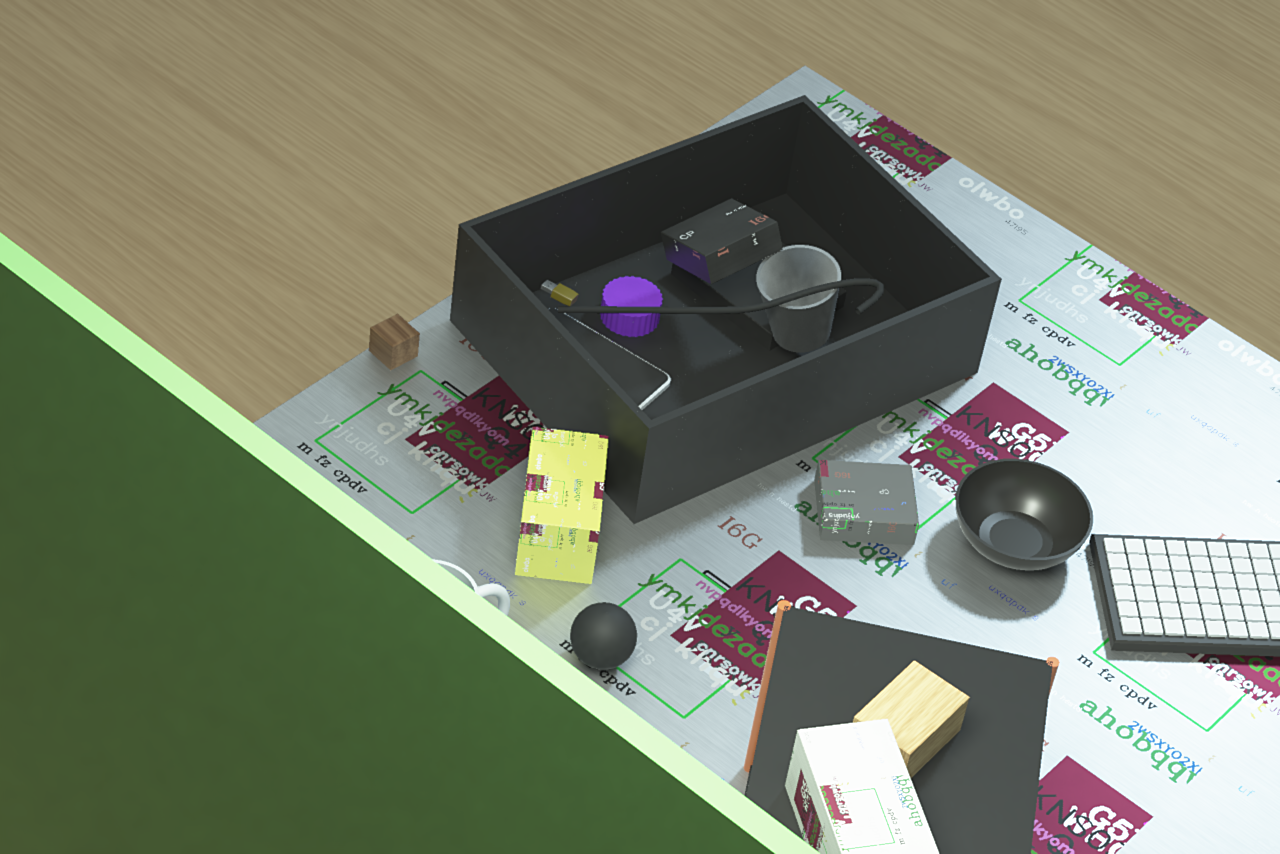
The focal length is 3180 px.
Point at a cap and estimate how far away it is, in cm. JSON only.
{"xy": [631, 296], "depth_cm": 297.9}
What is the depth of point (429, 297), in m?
4.33
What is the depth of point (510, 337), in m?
2.88
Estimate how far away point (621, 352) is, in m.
2.95
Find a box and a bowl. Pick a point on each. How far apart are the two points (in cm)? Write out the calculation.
Box: pixel (562, 505), depth ≈ 272.0 cm
Bowl: pixel (1023, 513), depth ≈ 286.6 cm
Gap across the image ≈ 41.2 cm
Depth gap = 286.6 − 272.0 = 14.6 cm
Straight-line distance = √(gap across the image² + depth gap²) = √(41.2² + 14.6²) = 43.7 cm
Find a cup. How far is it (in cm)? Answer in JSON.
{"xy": [806, 312], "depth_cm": 289.2}
